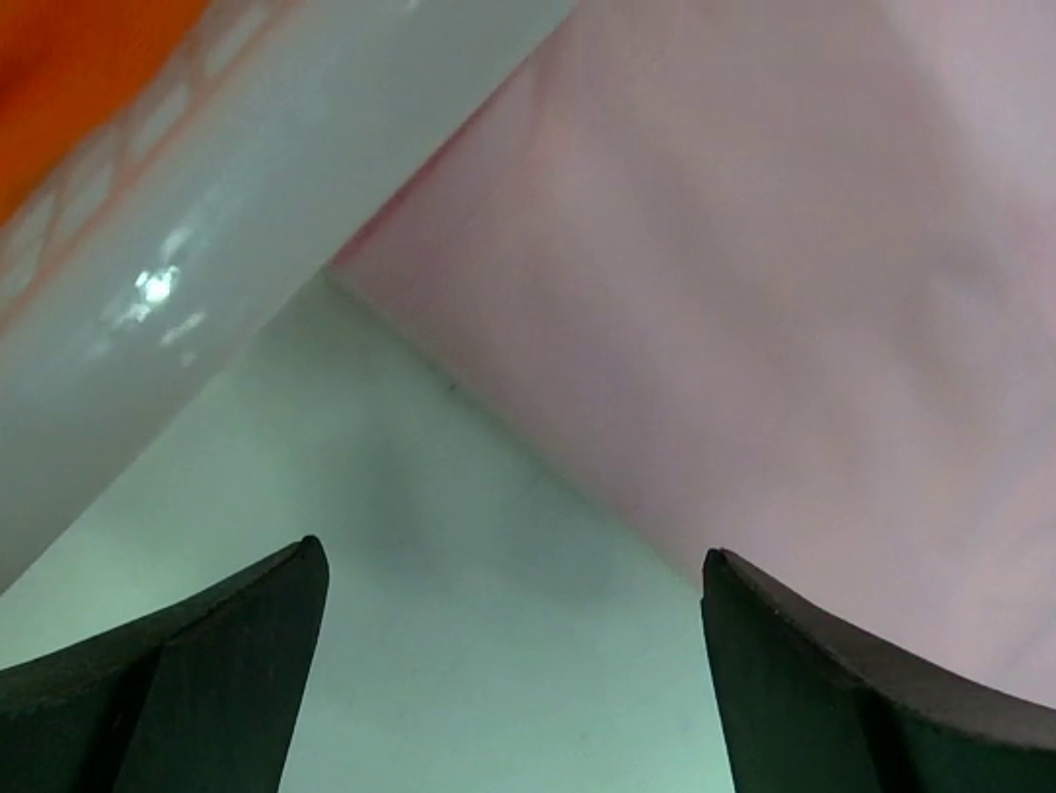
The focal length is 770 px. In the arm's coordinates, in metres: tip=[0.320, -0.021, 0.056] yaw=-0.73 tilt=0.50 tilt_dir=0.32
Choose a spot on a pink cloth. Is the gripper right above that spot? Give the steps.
Pink cloth: pixel (805, 271)
Going straight down, the gripper lands at: (467, 458)
Offset right in the image ≈ 0.085 m
Offset up in the image ≈ 0.044 m
Image right, in the arm's axes = (cos(yaw), sin(yaw)) = (cos(-0.73), sin(-0.73)) = (0.745, -0.667)
Image up, in the arm's axes = (-sin(yaw), cos(yaw)) = (0.667, 0.745)
Move = offset right × image right + offset up × image up = 0.085 × (0.745, -0.667) + 0.044 × (0.667, 0.745) = (0.093, -0.024) m
New position = tip + move = (0.320, -0.021) + (0.093, -0.024) = (0.413, -0.045) m
Length of the move = √(0.093² + (-0.024)²) = 0.096 m
Lined up (within 0.02 m)? 0.096 ≥ 0.02, so no
